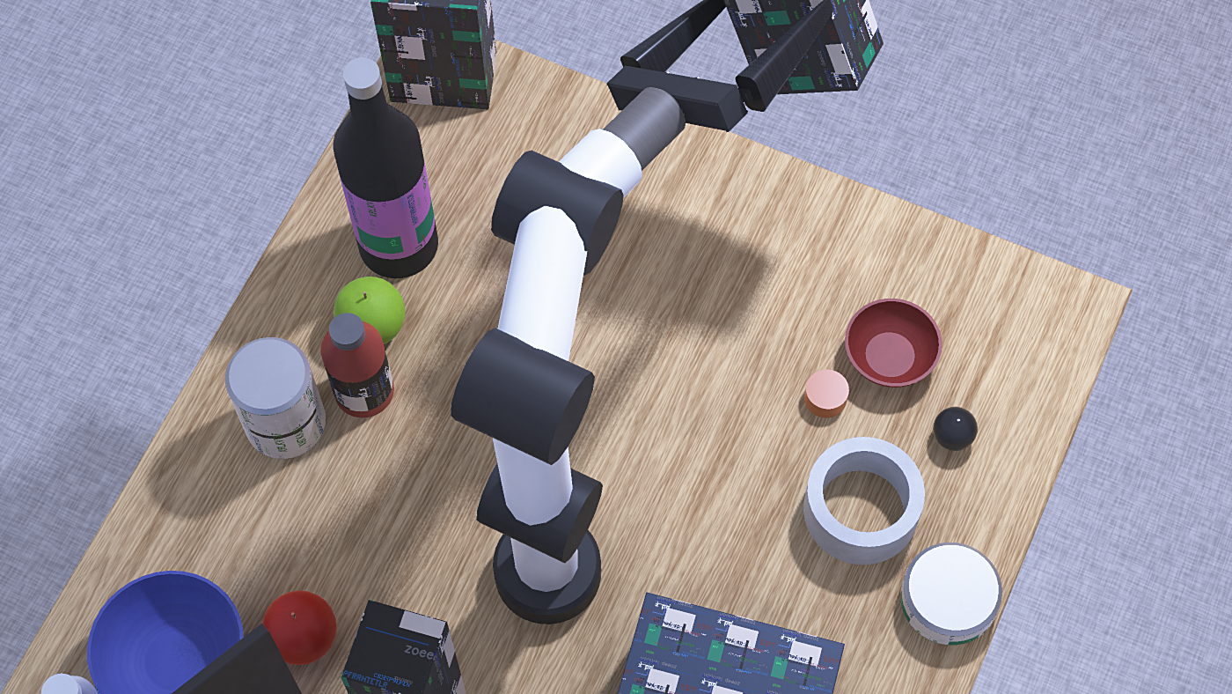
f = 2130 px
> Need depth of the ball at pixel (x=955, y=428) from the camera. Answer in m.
1.90 m
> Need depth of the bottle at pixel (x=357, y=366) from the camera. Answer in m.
1.86 m
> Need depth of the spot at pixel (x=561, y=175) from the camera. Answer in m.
1.61 m
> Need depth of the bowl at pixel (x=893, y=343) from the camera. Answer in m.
1.97 m
